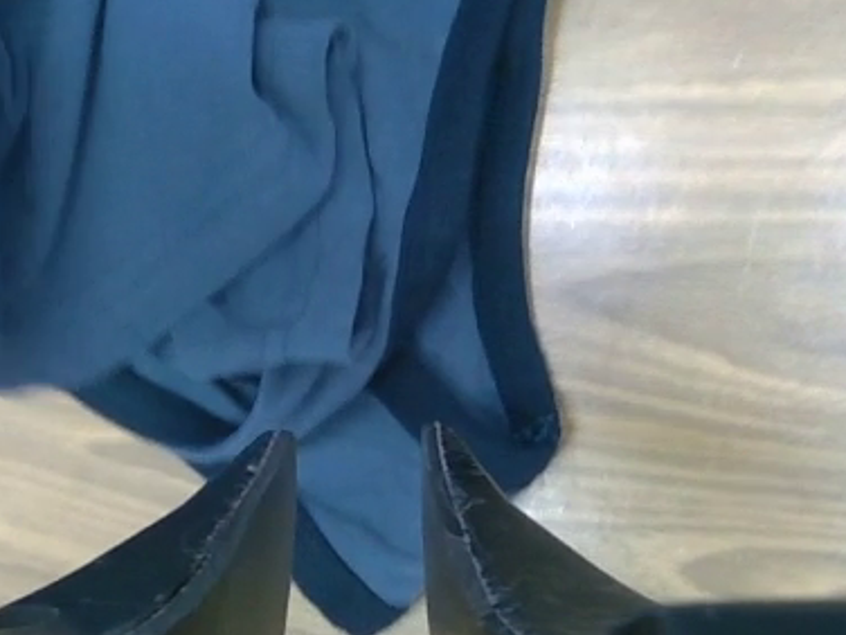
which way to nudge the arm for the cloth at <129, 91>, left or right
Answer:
left
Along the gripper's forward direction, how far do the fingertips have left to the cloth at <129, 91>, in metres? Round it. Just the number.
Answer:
0.13
